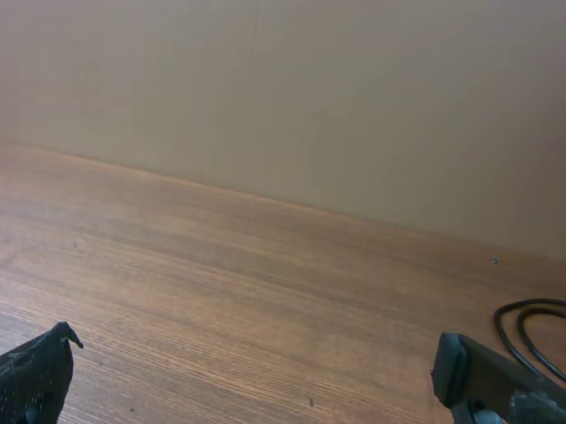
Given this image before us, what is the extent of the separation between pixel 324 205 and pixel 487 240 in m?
0.26

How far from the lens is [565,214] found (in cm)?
57.0

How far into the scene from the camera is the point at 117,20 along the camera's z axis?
593 millimetres

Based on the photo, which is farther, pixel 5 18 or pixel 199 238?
pixel 5 18

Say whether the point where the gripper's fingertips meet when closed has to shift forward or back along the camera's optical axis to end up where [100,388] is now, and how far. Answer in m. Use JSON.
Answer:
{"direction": "forward", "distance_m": 0.187}

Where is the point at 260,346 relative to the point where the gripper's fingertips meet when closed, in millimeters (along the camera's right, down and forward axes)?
(-15, 88, 251)

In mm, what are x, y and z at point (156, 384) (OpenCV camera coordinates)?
(-99, 135, 293)

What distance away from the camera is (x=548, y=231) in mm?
584

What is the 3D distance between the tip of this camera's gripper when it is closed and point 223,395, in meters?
0.23

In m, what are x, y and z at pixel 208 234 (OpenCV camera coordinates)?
(-0.101, 0.031, 0.510)

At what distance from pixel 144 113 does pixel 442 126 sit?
0.48 metres

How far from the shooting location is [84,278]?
0.39 m

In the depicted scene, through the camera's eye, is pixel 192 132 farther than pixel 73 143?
No

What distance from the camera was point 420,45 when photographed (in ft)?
1.72

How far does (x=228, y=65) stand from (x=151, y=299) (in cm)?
38.1

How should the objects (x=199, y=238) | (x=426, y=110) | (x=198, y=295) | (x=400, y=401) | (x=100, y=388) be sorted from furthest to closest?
(x=426, y=110)
(x=199, y=238)
(x=198, y=295)
(x=400, y=401)
(x=100, y=388)

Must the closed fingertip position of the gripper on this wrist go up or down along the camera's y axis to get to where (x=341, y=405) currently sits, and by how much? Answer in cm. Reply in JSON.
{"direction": "down", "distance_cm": 11.8}

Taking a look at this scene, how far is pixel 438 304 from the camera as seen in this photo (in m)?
0.45

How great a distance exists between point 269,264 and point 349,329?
0.13m

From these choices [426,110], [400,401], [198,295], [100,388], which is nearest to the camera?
[100,388]

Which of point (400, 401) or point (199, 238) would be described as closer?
point (400, 401)

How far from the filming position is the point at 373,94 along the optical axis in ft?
1.84

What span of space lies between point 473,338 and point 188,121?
511 mm

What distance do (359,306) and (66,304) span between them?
0.980 feet

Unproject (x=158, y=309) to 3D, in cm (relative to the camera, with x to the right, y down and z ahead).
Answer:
(-12.3, 9.6, 36.9)

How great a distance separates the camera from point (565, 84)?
1.660ft

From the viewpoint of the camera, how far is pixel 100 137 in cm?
68.4
